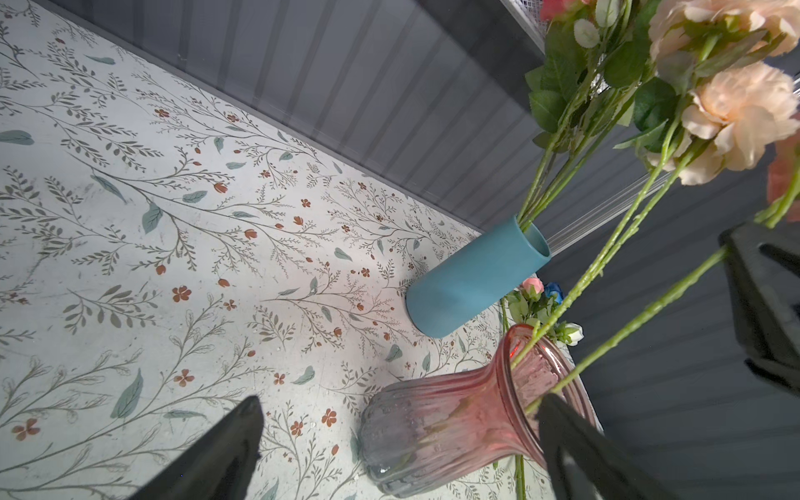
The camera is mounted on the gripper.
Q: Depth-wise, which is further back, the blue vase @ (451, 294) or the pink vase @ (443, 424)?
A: blue vase
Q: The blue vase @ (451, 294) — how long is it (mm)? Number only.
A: 222
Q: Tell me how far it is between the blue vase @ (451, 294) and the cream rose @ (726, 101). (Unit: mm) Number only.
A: 300
